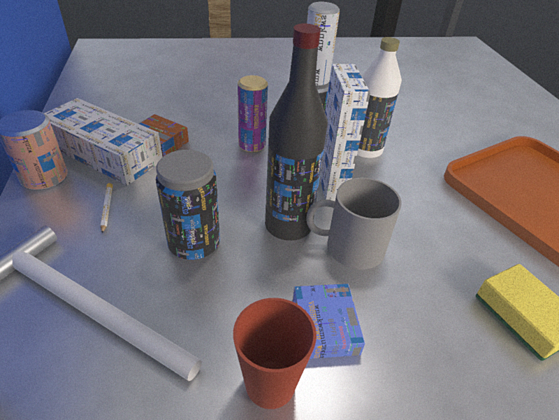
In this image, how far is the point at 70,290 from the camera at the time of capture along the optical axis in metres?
0.52

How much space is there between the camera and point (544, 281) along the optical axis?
609 mm

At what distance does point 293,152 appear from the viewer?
0.53m

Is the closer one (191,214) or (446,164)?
(191,214)

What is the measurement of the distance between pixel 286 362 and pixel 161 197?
253 mm

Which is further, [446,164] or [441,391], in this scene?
[446,164]

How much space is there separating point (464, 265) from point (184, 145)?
53.4 centimetres

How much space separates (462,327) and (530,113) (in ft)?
2.21

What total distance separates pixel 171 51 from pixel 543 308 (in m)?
1.03

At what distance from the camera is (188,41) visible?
1.19 m

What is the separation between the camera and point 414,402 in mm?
469

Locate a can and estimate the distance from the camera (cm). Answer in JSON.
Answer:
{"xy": [33, 149], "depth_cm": 64.4}

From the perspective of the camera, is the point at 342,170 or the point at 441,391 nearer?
the point at 441,391

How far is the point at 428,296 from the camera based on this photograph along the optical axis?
0.58 metres

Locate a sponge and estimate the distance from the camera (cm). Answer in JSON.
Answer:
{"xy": [524, 309], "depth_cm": 52.6}

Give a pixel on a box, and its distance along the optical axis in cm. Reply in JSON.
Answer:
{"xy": [105, 141], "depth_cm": 70.2}

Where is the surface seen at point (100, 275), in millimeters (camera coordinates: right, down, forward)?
(-244, 89, 574)

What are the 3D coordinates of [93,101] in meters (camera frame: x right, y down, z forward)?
(-0.406, -0.237, 0.917)

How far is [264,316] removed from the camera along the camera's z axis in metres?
0.44

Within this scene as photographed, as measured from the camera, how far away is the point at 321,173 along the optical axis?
0.74 metres
